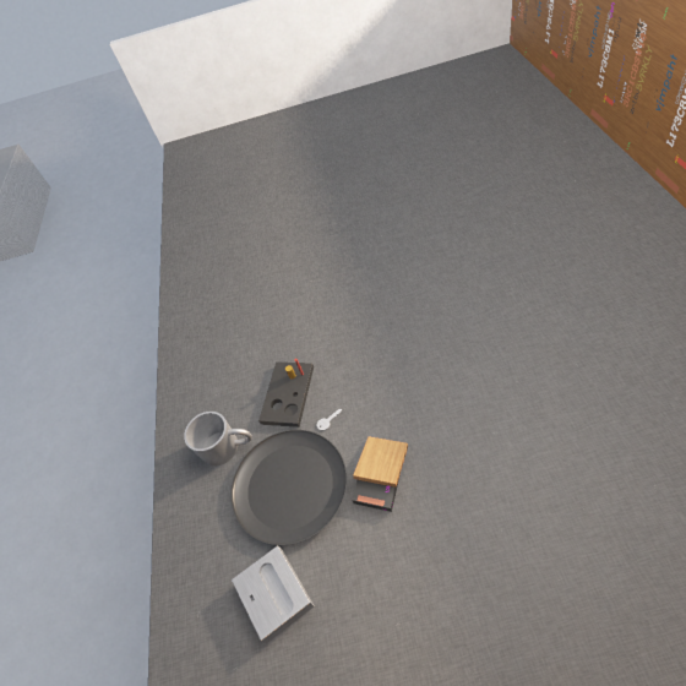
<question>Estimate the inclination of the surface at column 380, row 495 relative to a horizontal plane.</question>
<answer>0°</answer>
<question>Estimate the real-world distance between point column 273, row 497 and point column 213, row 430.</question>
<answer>184 millimeters</answer>
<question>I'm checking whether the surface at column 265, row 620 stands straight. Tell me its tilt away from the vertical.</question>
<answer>90°</answer>
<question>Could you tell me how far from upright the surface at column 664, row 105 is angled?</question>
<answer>0°</answer>
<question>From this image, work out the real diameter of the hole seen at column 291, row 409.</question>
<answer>26 millimeters</answer>
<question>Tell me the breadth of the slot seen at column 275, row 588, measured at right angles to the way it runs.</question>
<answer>23 millimeters</answer>
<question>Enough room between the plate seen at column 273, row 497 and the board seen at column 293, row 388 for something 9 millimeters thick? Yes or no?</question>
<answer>Yes</answer>
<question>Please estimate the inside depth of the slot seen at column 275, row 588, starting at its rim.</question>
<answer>9 millimeters</answer>
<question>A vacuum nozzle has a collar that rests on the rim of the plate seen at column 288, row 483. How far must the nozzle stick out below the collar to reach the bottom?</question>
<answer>11 millimeters</answer>
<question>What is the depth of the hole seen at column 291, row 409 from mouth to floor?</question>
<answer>7 millimeters</answer>
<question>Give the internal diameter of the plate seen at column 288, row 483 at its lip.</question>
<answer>199 millimeters</answer>
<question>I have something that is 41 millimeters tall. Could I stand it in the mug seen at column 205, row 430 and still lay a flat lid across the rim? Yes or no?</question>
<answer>Yes</answer>
